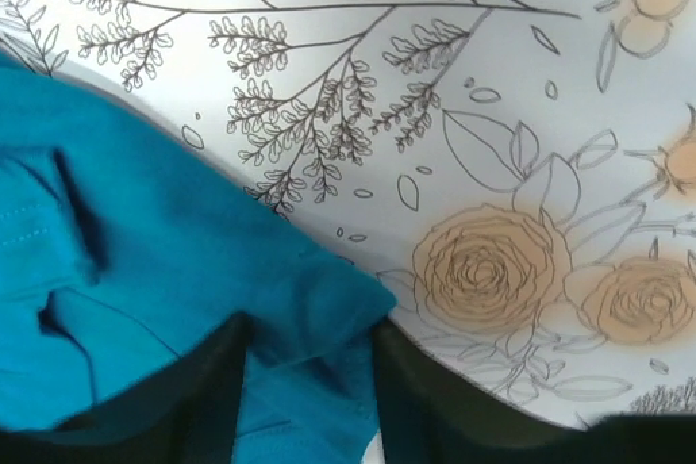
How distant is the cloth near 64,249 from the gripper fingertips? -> 6.8 cm
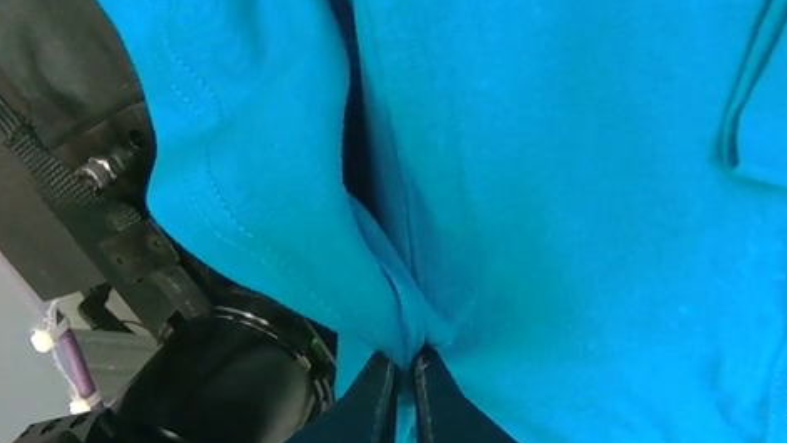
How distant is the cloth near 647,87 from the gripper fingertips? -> 8.3 cm
